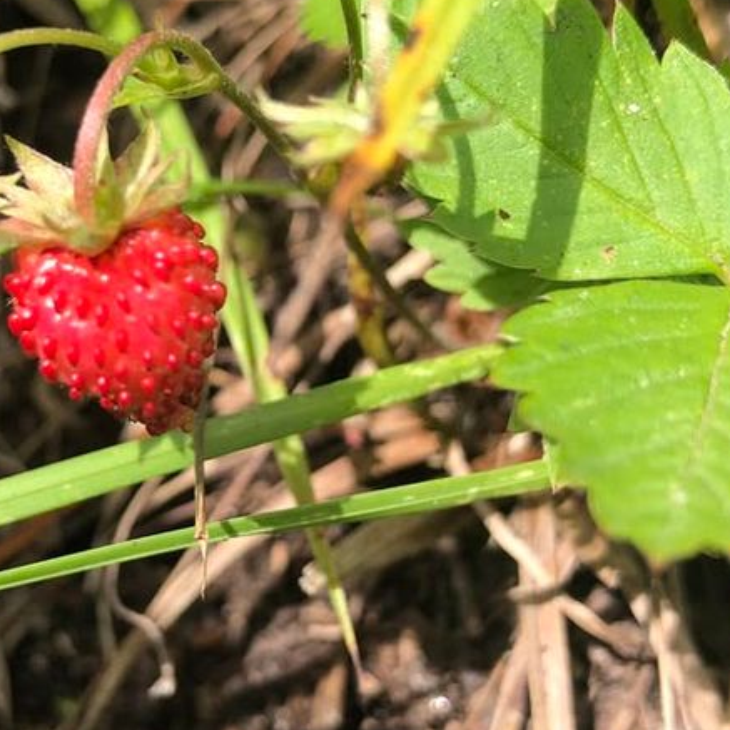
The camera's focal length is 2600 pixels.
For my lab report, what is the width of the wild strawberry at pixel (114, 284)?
~1.3 centimetres.

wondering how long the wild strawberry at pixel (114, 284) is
~1.9 centimetres.

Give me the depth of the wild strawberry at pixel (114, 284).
~15.3 centimetres.

